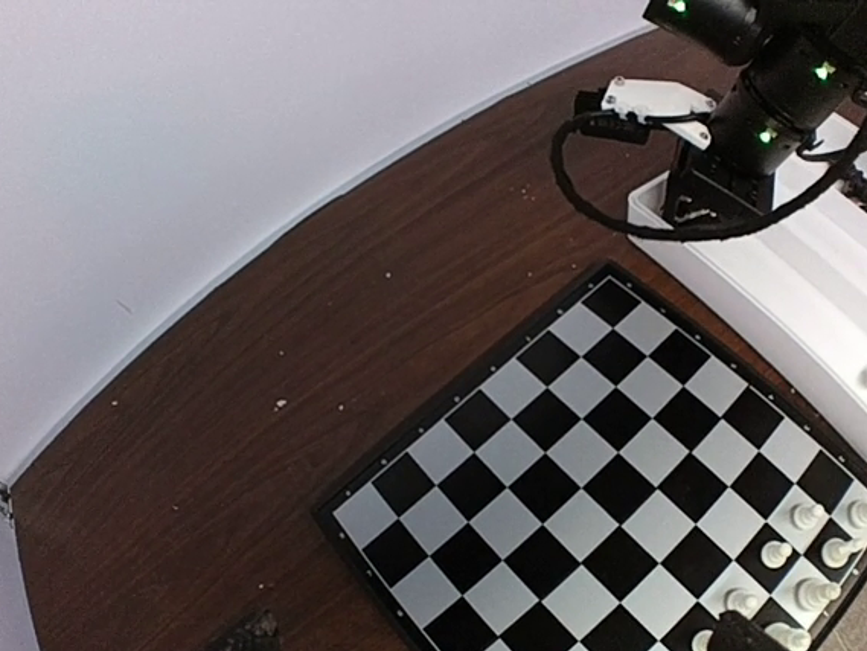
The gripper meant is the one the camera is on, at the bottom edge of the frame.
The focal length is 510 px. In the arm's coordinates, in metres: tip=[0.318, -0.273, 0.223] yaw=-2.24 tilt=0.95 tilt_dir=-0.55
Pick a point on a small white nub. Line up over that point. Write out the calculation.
Small white nub: at (776, 552)
Spot straight below the gripper: (551, 646)
Offset right in the picture ~ 0.129 m
Offset up in the picture ~ 0.040 m
Picture right, in the arm's axes = (cos(yaw), sin(yaw)) = (cos(-2.24), sin(-2.24)) = (-0.620, -0.784)
Picture up, in the arm's axes = (-sin(yaw), cos(yaw)) = (0.784, -0.620)
Move = offset right * picture right + offset up * picture up = 0.129 * (-0.620, -0.784) + 0.040 * (0.784, -0.620) = (-0.049, -0.126) m
Target = tip + move = (0.318, -0.273) + (-0.049, -0.126) = (0.269, -0.399) m
Distance to move = sqrt((-0.049)**2 + (-0.126)**2) = 0.135 m
Lined up before the move (within 0.02 m)? 0.135 >= 0.02, so no
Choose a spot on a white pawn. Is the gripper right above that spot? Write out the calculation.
White pawn: at (814, 593)
Spot straight below the gripper: (551, 646)
Offset right in the picture ~ 0.150 m
Offset up in the picture ~ 0.013 m
Picture right, in the arm's axes = (cos(yaw), sin(yaw)) = (cos(-2.24), sin(-2.24)) = (-0.620, -0.784)
Picture up, in the arm's axes = (-sin(yaw), cos(yaw)) = (0.784, -0.620)
Move = offset right * picture right + offset up * picture up = 0.150 * (-0.620, -0.784) + 0.013 * (0.784, -0.620) = (-0.083, -0.126) m
Target = tip + move = (0.318, -0.273) + (-0.083, -0.126) = (0.235, -0.399) m
Distance to move = sqrt((-0.083)**2 + (-0.126)**2) = 0.151 m
Lined up (within 0.02 m)? 0.151 >= 0.02, so no
